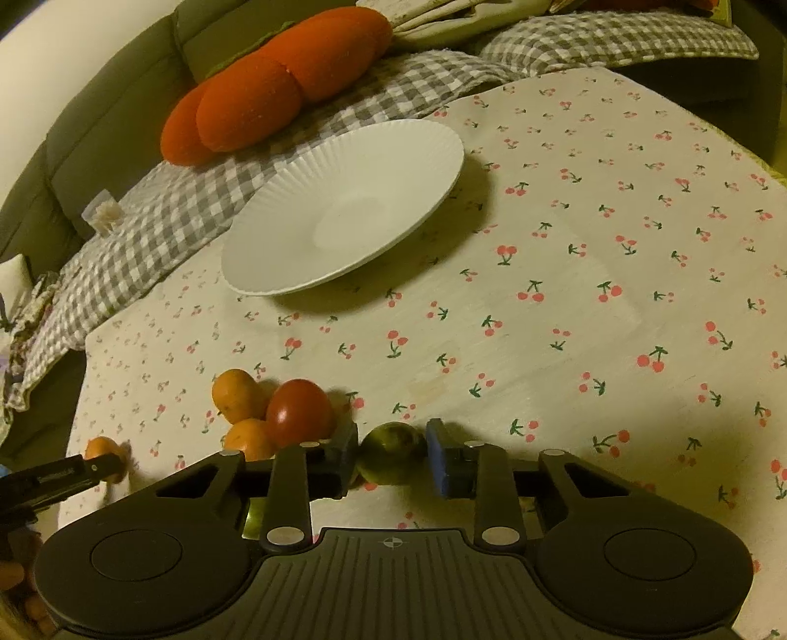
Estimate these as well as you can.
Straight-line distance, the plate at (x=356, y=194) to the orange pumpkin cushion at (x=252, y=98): 17.3 centimeters.
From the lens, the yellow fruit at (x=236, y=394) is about 19.7 centimeters away.
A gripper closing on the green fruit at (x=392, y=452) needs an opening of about 2.4 centimeters.
